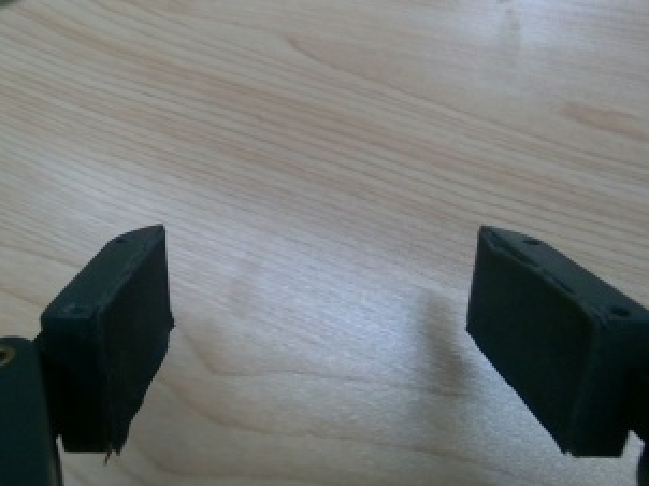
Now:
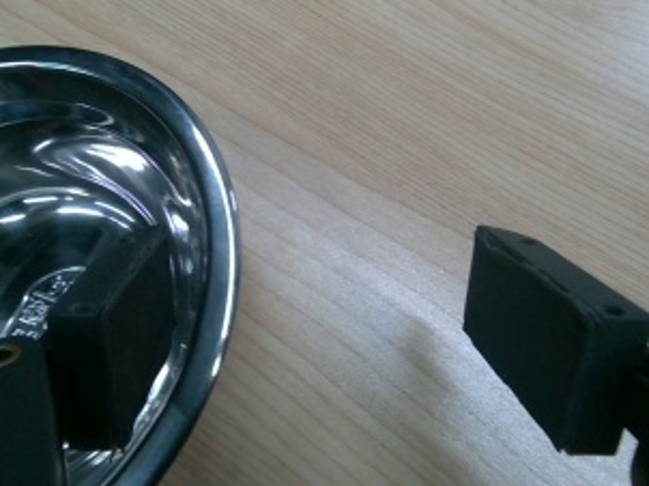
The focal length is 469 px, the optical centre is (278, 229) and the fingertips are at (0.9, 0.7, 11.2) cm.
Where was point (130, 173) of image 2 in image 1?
out of view
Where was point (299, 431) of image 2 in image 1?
out of view
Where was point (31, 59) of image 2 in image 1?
out of view
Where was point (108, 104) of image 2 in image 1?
out of view
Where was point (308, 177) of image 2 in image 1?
out of view
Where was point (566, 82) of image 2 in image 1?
[159, 75]
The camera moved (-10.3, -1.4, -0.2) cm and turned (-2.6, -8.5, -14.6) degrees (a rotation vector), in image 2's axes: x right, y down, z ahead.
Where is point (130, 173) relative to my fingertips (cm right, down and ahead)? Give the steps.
Match in image 1: out of view, so can't triangulate
Estimated depth ≈ 13.2 cm
Right of the camera = (x - centre x) * depth / focal length = (130 - 278) * 13.2 / 469 = -4.2 cm
Down from the camera = (y - centre y) * depth / focal length = (173 - 229) * 13.2 / 469 = -1.6 cm
Offset = (right, down, depth) - fingertips = (-4.2, -1.6, 13.2) - (0.9, 0.7, 11.2) = (-5.1, -2.3, 2.0) cm
Would closing now pinch that exact spot? no
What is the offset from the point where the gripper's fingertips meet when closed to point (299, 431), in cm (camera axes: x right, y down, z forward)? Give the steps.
Match in image 1: out of view, so can't triangulate
Estimated depth ≈ 12.9 cm
Right of the camera = (x - centre x) * depth / focal length = (299 - 278) * 12.9 / 469 = 0.6 cm
Down from the camera = (y - centre y) * depth / focal length = (431 - 229) * 12.9 / 469 = 5.6 cm
Offset = (right, down, depth) - fingertips = (0.6, 5.6, 12.9) - (0.9, 0.7, 11.2) = (-0.3, 4.9, 1.7) cm
Would closing now pinch that exact spot? no
